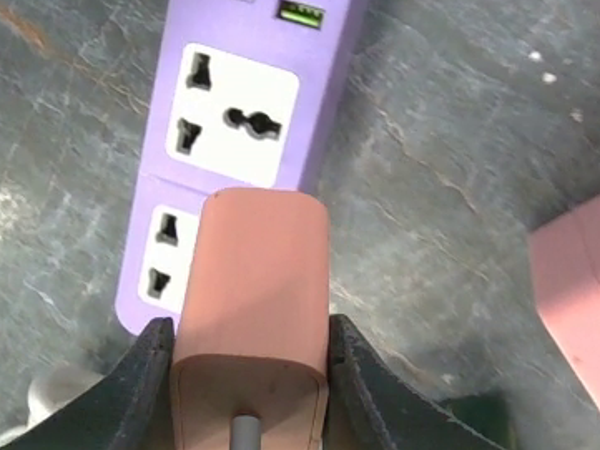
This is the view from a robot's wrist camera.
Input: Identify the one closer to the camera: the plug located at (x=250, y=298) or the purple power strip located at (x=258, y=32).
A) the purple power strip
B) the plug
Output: B
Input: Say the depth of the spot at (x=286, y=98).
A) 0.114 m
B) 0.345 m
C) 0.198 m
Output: C
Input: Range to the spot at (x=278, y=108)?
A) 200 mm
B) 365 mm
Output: A
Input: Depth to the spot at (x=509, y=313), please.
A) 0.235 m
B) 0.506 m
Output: A
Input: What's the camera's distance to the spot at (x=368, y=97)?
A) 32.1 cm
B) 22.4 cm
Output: B
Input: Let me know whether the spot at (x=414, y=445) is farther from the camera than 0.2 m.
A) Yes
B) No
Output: B
